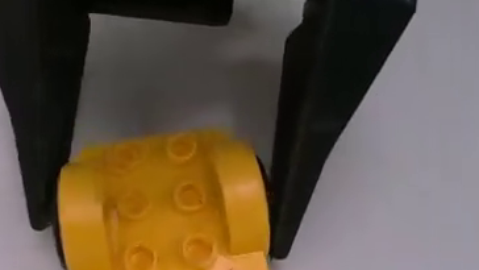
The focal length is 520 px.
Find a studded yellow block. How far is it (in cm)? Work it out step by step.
Pixel: (163, 212)
Edges: (61, 229), (267, 211)
Size in the image = √((267 − 61)² + (229 − 211)²) = 207 px
Actual size ≈ 5.4 cm
Depth = focal length × actual size ÷ size in the image = 520 × 5.4 ÷ 207 = 13.6 cm
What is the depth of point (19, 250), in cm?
16.3
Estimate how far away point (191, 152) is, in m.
0.146
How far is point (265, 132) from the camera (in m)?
0.185
